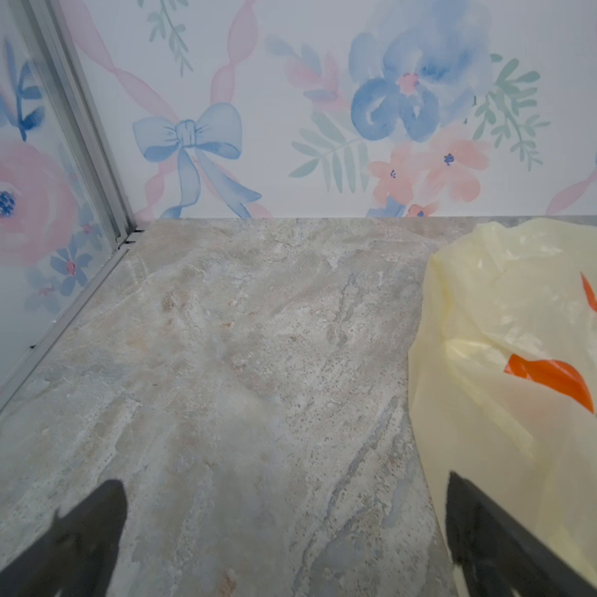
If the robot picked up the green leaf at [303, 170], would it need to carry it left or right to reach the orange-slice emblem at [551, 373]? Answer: right
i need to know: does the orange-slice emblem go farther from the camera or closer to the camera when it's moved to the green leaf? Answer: farther
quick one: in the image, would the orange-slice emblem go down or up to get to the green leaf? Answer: up
